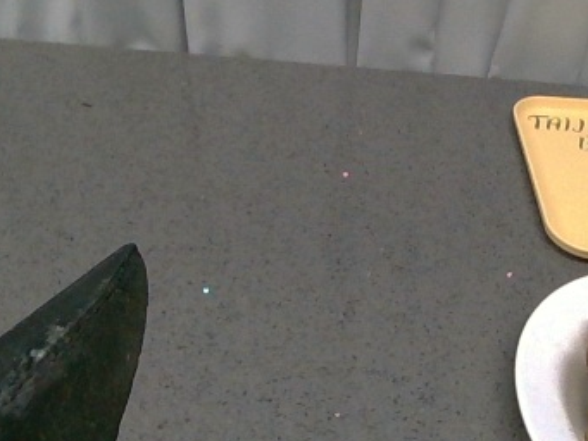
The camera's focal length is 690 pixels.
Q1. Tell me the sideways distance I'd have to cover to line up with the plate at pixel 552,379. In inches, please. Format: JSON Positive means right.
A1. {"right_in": 3.8}

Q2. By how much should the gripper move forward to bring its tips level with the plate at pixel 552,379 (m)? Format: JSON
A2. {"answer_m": 0.193}

